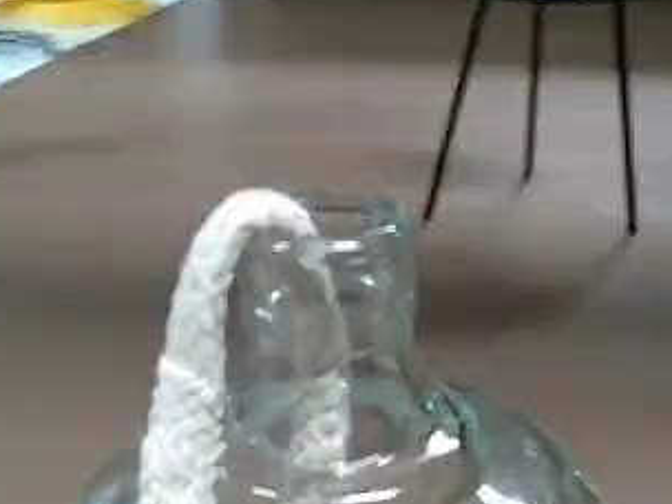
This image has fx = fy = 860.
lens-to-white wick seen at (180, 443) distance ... 116 millimeters
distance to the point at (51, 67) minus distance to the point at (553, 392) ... 598 millimeters
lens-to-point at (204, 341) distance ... 118 millimeters
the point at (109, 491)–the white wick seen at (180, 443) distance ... 15 millimeters
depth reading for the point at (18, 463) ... 290 millimeters
